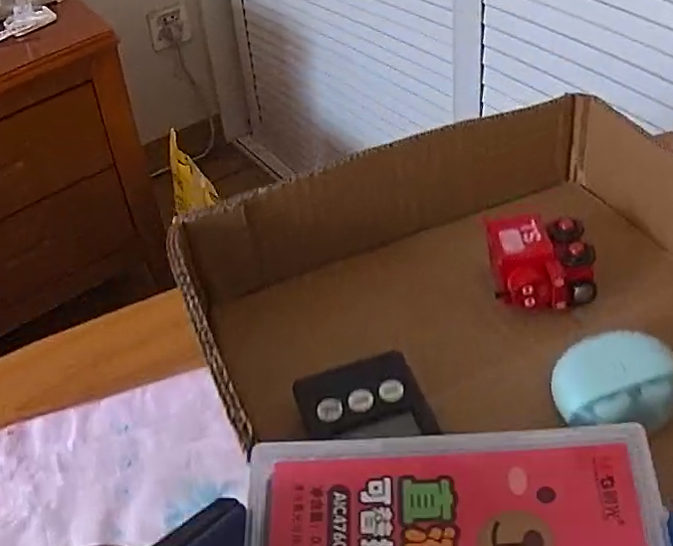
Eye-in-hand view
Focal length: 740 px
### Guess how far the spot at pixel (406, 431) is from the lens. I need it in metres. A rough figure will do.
0.30 metres or so.

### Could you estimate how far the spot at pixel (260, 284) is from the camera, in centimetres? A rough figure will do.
Its depth is about 40 centimetres.

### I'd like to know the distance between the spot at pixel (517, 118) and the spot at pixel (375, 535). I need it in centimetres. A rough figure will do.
~32 centimetres

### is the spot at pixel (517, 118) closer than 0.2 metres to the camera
nope

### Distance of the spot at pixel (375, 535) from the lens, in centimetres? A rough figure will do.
It's about 14 centimetres away.

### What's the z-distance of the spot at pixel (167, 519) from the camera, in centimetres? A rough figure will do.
The depth is 31 centimetres.

